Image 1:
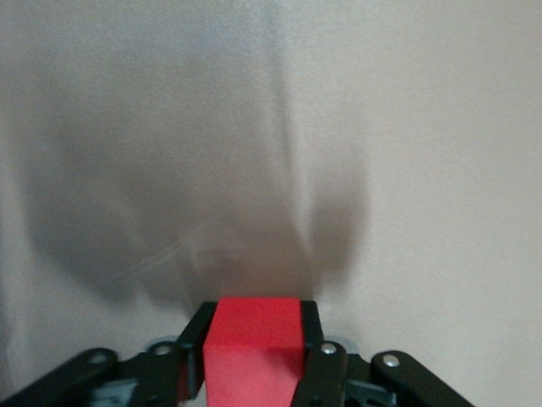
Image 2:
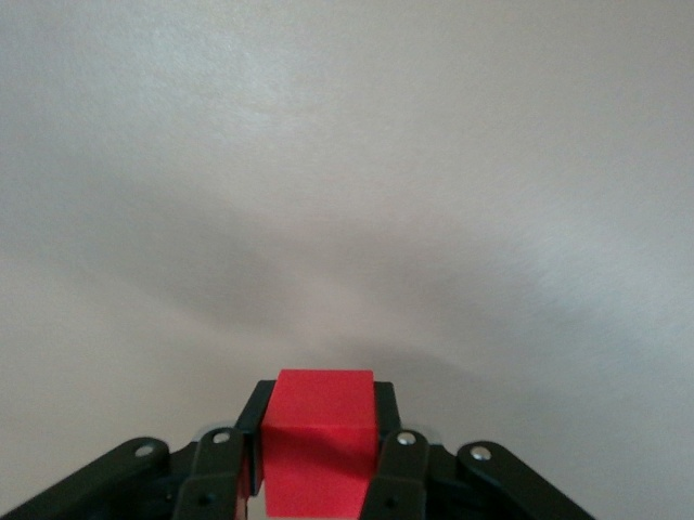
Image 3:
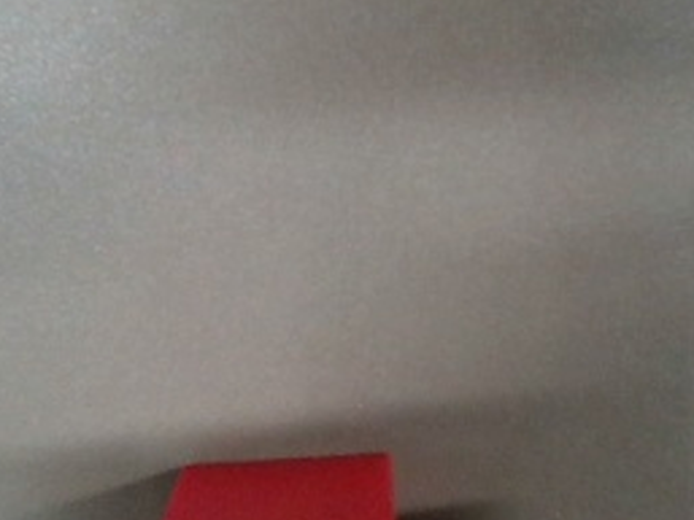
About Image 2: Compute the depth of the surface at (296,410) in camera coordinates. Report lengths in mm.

132 mm

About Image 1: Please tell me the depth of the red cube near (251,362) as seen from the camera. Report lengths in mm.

123 mm

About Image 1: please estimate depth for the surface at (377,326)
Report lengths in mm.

159 mm

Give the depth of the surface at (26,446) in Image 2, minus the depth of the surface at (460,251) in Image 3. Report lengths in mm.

101 mm

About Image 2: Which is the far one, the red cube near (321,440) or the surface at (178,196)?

the surface at (178,196)

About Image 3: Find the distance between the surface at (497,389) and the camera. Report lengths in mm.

165 mm

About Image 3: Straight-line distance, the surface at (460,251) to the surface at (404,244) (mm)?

9 mm

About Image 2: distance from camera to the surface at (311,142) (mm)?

214 mm

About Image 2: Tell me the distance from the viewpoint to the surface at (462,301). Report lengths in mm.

227 mm

